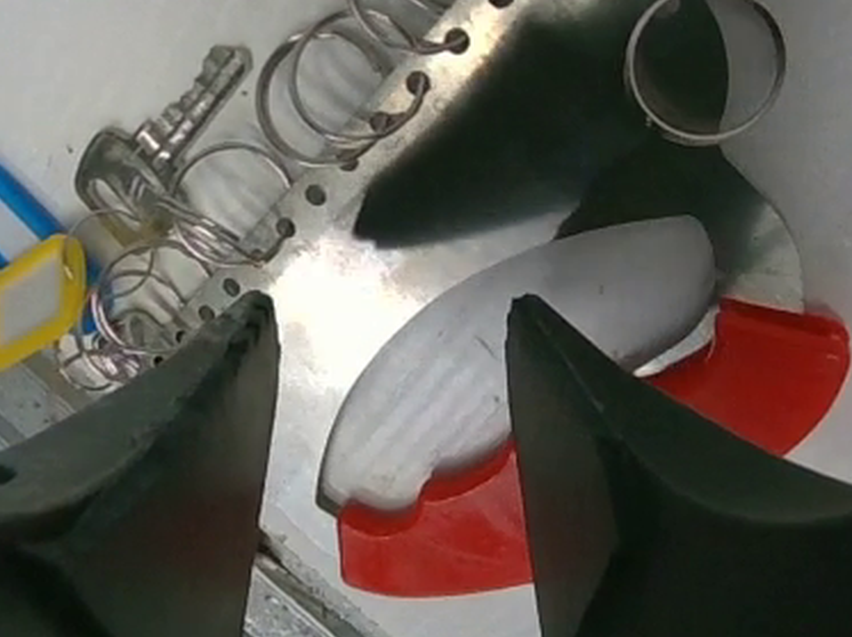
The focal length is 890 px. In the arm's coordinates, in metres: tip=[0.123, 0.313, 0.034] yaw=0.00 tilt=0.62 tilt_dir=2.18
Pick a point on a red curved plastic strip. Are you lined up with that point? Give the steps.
Red curved plastic strip: pixel (770, 375)
Spot straight below the gripper: (425, 276)
Error right in the image ≈ 0.060 m
Error up in the image ≈ -0.004 m
Image right, in the arm's axes = (cos(yaw), sin(yaw)) = (cos(0.00), sin(0.00)) = (1.000, 0.000)
Image up, in the arm's axes = (-sin(yaw), cos(yaw)) = (0.000, 1.000)
Move = error right × image right + error up × image up = 0.060 × (1.000, 0.000) + (-0.004) × (0.000, 1.000) = (0.060, -0.004) m
Goal = tip + move = (0.123, 0.313) + (0.060, -0.004) = (0.183, 0.309) m
Length of the move = √(0.060² + (-0.004)²) = 0.060 m
Lined up (within 0.02 m)? 0.060 ≥ 0.02, so no
